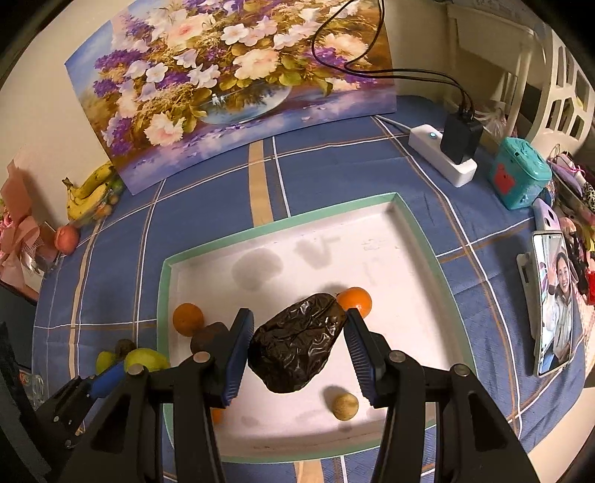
From the look of it, the spot at (350, 94) is 0.32 metres from the camera.
Measured from the camera, the closer of the spot at (338, 65) and the spot at (380, 105) is the spot at (338, 65).
Between the spot at (408, 182) and the spot at (228, 367), the distance is 0.29 metres.
Relative to the camera, the spot at (408, 182) sits at a depth of 0.27 metres.
Looking at the spot at (421, 224) and the spot at (149, 375), the camera sits closer to the spot at (149, 375).
The camera is separated from the spot at (228, 367) by 0.07 metres.
The segment joining the spot at (149, 375) and the spot at (338, 65) has a length of 0.45 metres.
